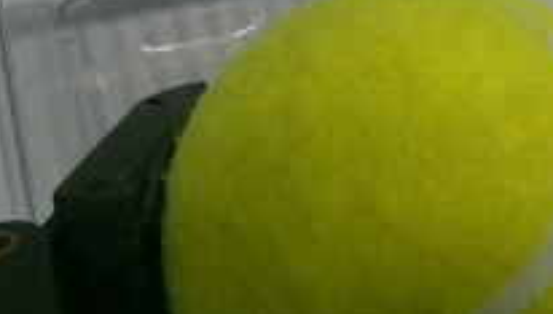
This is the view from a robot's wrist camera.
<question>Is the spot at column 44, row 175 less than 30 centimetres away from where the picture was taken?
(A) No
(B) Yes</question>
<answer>B</answer>
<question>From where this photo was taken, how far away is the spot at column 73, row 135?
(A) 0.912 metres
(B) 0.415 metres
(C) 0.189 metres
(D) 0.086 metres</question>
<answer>C</answer>
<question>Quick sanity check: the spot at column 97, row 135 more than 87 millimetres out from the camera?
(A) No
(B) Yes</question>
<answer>B</answer>
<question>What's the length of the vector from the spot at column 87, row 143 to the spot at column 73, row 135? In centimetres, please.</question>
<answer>0.5 centimetres</answer>
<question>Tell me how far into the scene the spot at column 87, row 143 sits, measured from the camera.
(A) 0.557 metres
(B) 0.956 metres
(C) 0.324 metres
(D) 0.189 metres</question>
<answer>D</answer>
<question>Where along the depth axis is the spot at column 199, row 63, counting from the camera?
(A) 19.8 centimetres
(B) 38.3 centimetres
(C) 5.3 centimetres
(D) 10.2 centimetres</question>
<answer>A</answer>
